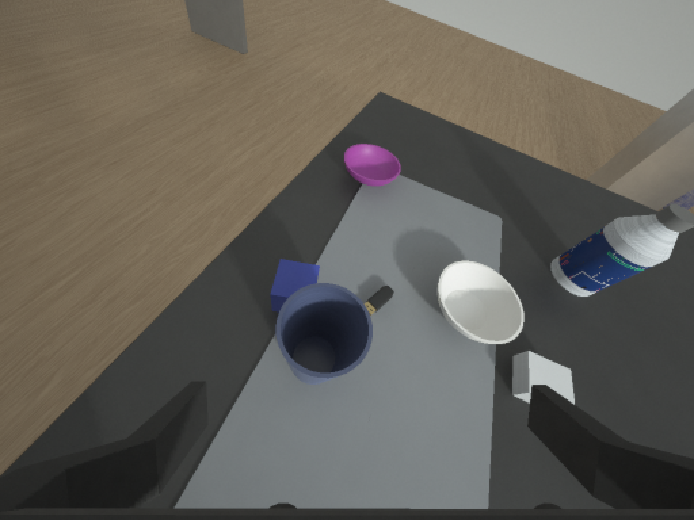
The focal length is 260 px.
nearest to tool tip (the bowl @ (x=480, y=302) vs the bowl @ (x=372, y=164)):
bowl @ (x=480, y=302)
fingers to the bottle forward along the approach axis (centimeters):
22.5
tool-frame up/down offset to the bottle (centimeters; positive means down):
-3.2
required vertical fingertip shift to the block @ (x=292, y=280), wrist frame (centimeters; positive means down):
-0.8
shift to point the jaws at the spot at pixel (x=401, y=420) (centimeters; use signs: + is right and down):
(4.5, 11.8)
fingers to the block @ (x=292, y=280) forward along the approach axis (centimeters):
17.2
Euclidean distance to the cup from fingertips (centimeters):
17.5
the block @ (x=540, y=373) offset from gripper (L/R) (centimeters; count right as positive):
19.5
